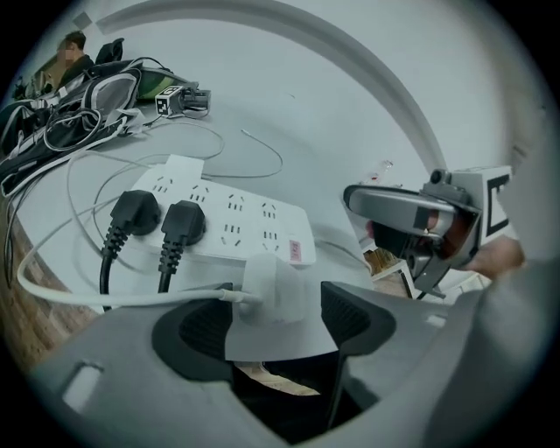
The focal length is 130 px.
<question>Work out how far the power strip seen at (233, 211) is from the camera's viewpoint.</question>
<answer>13.9 cm</answer>
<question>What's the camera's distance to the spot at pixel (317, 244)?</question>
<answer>22.4 cm</answer>
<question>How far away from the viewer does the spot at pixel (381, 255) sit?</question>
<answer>137.5 cm</answer>
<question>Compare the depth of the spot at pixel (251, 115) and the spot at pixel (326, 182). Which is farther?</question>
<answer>The spot at pixel (251, 115)</answer>
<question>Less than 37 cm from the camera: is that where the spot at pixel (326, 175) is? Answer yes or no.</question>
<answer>No</answer>
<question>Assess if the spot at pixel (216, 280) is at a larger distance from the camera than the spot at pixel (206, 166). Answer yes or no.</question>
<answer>No</answer>
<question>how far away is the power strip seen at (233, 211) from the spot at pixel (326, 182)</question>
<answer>42.6 cm</answer>
